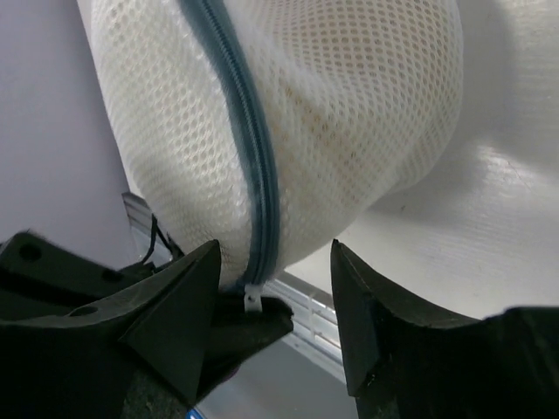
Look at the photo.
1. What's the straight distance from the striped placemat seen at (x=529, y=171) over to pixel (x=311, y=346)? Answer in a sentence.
I can't find the striped placemat in this picture.
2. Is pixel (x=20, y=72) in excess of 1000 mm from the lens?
no
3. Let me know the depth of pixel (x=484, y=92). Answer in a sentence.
The depth is 182 mm.
